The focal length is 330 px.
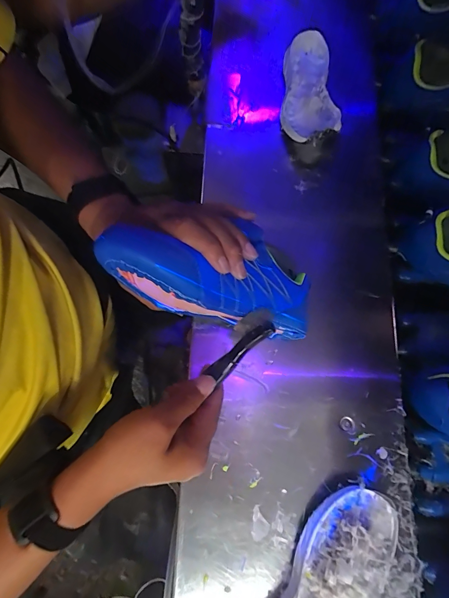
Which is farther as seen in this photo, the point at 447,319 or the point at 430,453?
the point at 447,319

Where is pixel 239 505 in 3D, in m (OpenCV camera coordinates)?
(0.016, 0.216, 0.346)

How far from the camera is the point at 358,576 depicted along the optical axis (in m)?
0.292

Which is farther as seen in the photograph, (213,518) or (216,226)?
(213,518)

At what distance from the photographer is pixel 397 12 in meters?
0.544

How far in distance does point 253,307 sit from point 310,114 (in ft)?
0.994

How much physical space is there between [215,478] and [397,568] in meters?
0.200

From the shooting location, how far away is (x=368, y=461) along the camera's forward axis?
35.7 cm

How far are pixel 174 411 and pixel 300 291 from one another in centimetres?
17.1

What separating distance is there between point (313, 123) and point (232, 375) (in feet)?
1.132

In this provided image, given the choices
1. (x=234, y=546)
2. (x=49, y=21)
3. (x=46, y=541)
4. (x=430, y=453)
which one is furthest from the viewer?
(x=49, y=21)

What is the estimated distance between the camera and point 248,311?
12.17 inches

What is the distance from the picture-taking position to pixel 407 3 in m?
0.518

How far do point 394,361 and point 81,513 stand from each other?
1.803ft

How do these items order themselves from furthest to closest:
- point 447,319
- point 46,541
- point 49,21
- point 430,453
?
point 49,21
point 447,319
point 430,453
point 46,541

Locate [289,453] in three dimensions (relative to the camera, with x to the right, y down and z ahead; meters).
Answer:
(0.070, 0.167, 0.359)

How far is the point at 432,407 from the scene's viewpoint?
0.364 m

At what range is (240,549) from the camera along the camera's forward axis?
0.334 m

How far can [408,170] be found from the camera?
46.1cm

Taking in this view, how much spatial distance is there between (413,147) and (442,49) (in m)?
0.131

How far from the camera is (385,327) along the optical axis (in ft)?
1.942

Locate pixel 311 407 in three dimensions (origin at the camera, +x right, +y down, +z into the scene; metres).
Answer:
(0.098, 0.121, 0.372)

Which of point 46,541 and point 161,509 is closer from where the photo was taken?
point 46,541
